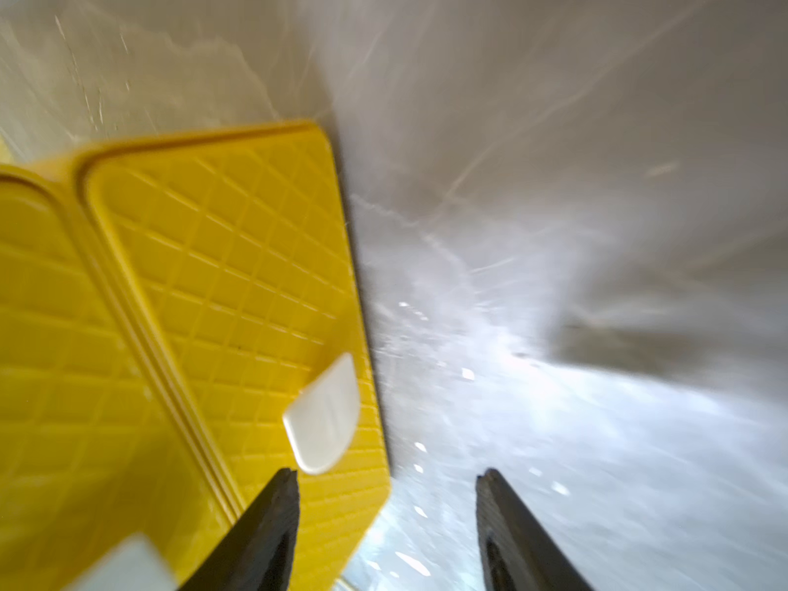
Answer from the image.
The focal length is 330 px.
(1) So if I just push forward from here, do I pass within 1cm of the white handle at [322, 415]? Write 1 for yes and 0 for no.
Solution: 0
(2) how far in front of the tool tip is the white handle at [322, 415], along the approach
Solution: approx. 3.1cm
